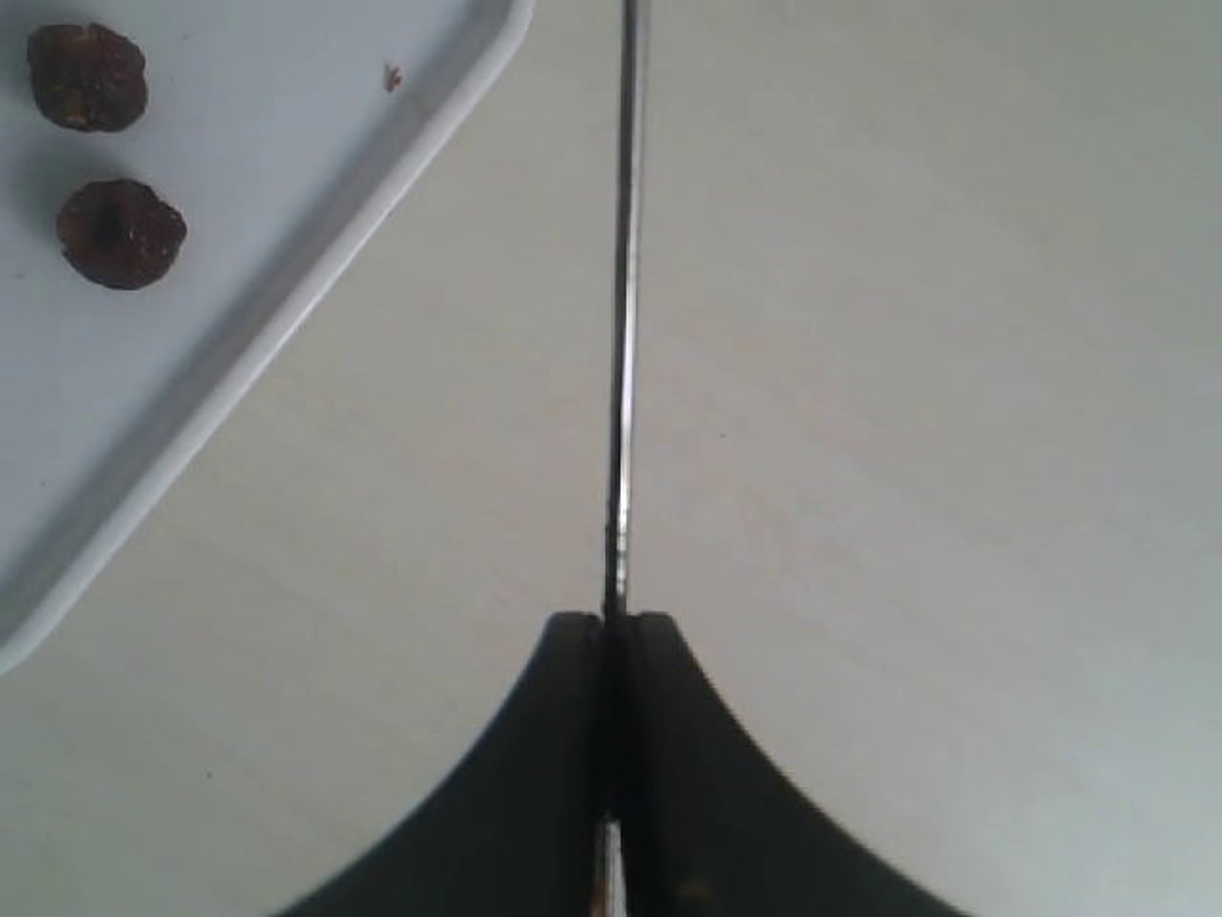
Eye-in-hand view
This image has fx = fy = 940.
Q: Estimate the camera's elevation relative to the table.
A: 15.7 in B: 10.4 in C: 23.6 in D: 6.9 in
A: B
